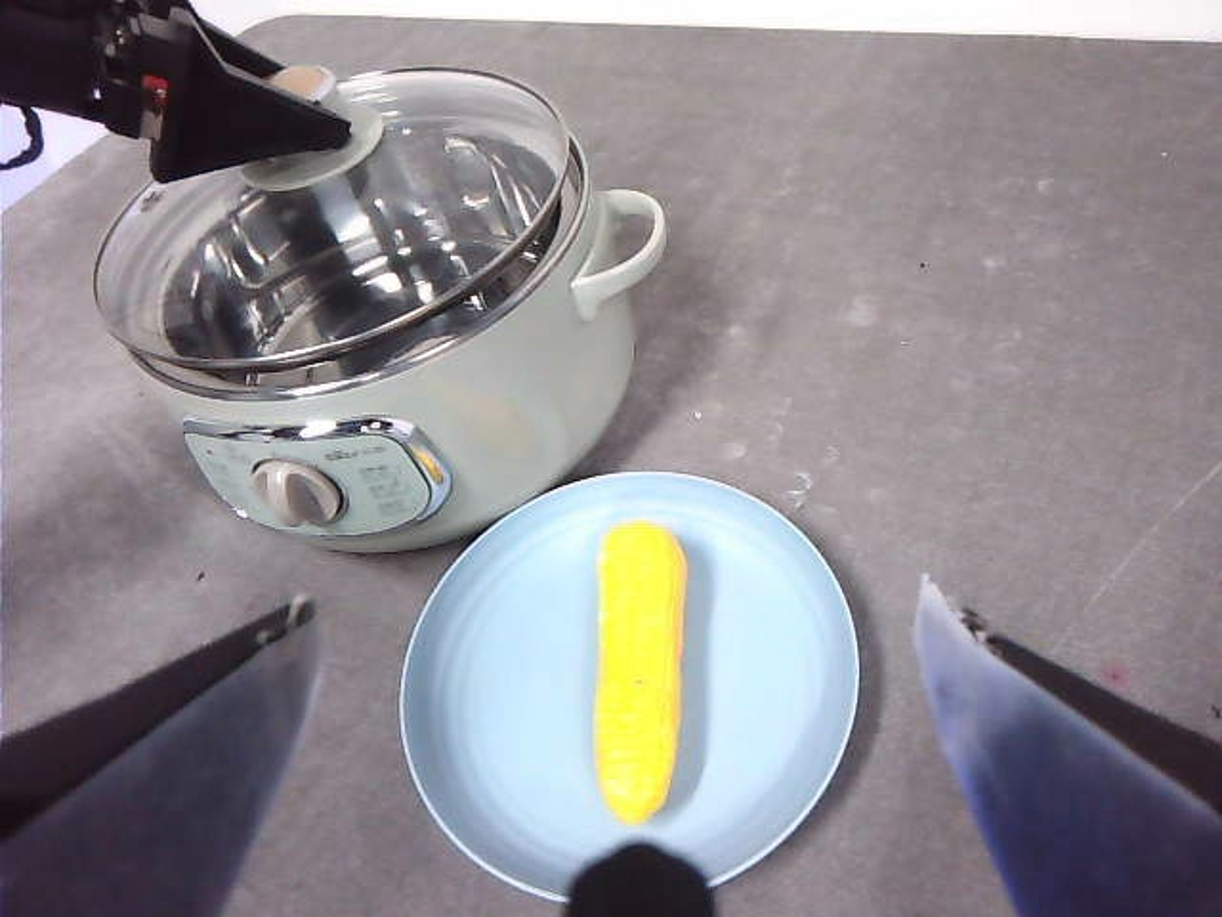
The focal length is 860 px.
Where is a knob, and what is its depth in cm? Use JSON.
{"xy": [294, 488], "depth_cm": 37.7}
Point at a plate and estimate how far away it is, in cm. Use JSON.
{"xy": [503, 650], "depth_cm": 40.6}
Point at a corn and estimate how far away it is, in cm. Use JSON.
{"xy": [642, 568], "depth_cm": 38.2}
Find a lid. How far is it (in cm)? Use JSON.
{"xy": [222, 272], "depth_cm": 47.2}
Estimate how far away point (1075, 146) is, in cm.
57.4
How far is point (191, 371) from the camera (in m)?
0.378
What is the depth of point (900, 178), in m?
0.588
